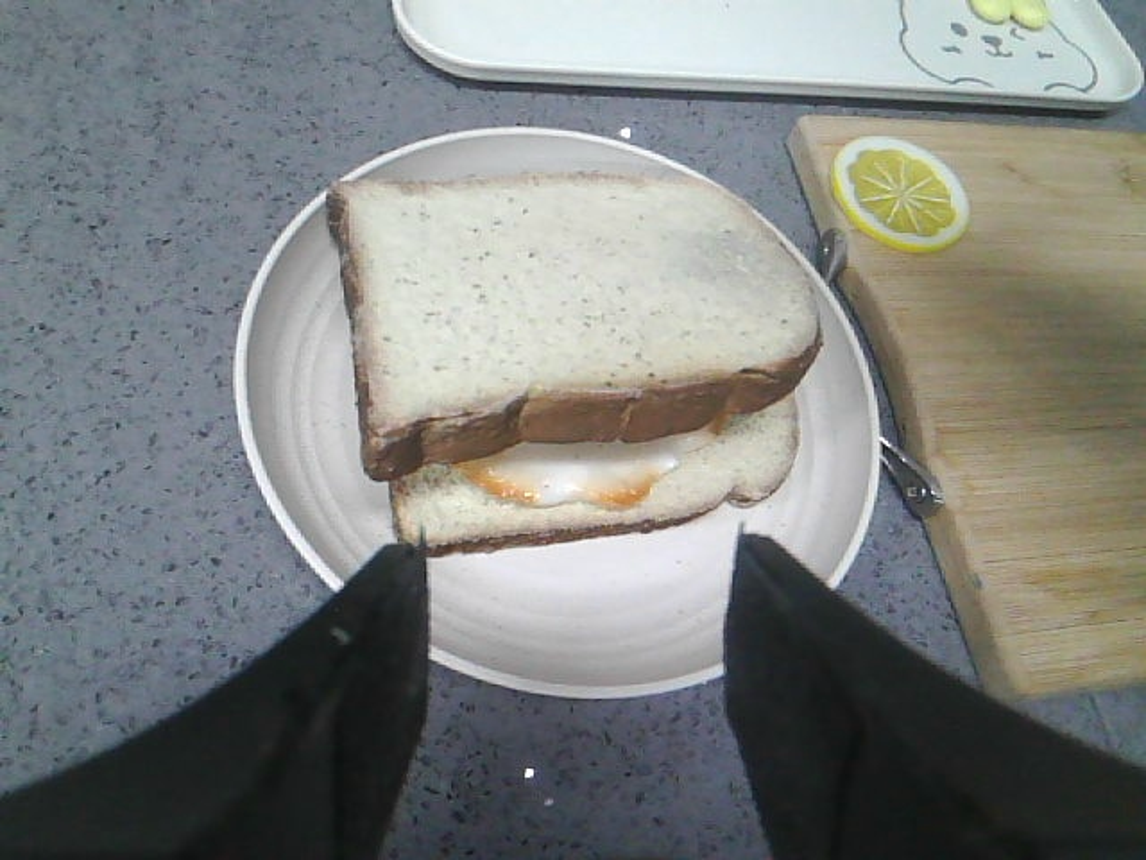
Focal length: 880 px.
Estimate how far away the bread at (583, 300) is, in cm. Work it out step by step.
Actual size ≈ 14.0 cm
Opposite edges: (351, 333), (805, 269)
Size in pixels = sqrt((805 - 351)^2 + (333 - 269)^2) = 458 px
Depth = focal length * actual size / size in pixels = 880 * 14.0 / 458 = 26.9 cm
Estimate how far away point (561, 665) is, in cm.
23.6
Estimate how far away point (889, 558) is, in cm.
28.8
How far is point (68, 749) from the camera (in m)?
0.21
